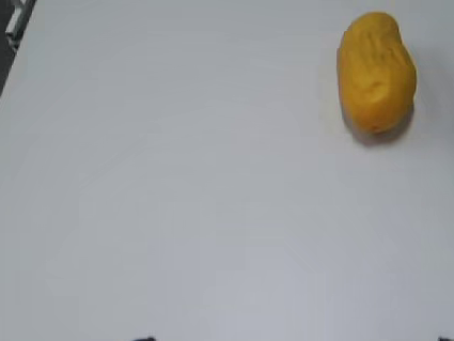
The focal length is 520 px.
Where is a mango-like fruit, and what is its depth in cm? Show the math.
Location: (375, 66)
Opposite edges: (338, 72), (416, 72)
Apparent size = 416 - 338 = 78 px
Physical size ~ 6.4 cm
Distance = focal length * physical size / apparent size = 520 * 6.4 / 78 = 42.7 cm
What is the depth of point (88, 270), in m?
0.413
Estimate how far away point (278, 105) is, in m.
0.479
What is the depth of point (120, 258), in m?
0.417
